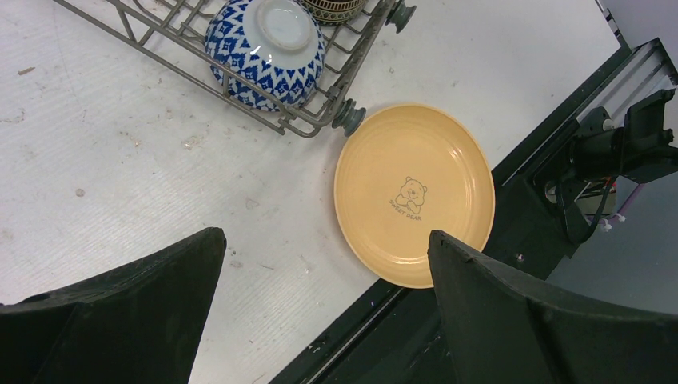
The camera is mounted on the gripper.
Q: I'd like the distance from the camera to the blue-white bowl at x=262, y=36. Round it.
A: 29 cm
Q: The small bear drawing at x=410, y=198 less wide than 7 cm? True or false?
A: true
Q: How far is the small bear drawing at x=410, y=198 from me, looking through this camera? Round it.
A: 39 cm
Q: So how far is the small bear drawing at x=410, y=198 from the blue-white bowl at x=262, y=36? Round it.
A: 23 cm
